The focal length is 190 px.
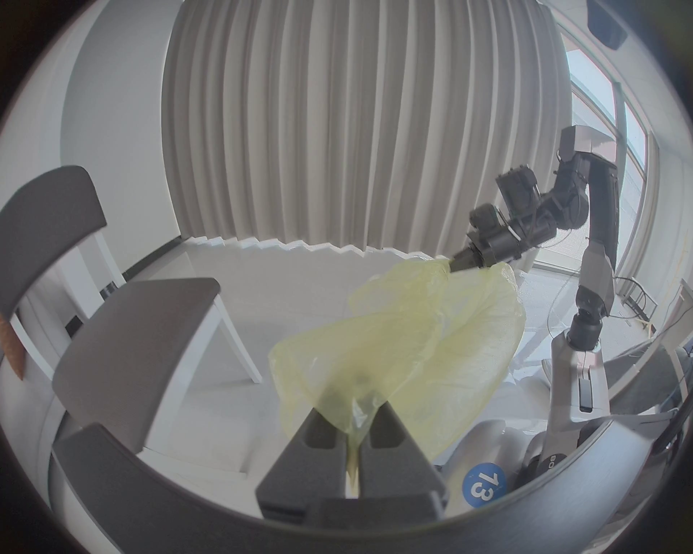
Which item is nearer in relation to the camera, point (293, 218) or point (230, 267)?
point (230, 267)

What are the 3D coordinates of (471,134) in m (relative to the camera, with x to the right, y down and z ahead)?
(0.849, -0.967, 0.907)

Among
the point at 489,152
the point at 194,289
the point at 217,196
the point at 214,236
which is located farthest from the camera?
the point at 214,236

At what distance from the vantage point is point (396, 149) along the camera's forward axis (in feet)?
3.414

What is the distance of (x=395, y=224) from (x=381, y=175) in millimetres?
390

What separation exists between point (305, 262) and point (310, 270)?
11.5 centimetres

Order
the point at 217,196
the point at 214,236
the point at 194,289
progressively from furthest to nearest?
the point at 214,236 > the point at 217,196 > the point at 194,289

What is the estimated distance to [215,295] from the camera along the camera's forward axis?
341 millimetres

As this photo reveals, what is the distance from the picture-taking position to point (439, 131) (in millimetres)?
938

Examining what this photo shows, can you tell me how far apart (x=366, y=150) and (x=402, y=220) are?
1.873ft

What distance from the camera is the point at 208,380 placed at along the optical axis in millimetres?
561

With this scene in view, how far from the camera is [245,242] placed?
1.543m

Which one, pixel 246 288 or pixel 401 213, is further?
pixel 401 213

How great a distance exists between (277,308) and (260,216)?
34.69 inches

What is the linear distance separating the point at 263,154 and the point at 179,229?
1212mm

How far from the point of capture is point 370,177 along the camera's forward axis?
1145 millimetres

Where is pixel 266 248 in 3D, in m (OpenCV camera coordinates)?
(-0.669, -0.250, 1.489)

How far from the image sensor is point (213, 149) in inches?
42.35

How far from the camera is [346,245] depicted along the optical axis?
4.904 ft

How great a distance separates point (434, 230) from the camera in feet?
4.323

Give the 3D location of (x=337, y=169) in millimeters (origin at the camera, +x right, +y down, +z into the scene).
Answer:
(-58, -738, 1158)

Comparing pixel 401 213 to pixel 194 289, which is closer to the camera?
pixel 194 289

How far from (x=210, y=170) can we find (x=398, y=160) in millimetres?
1441
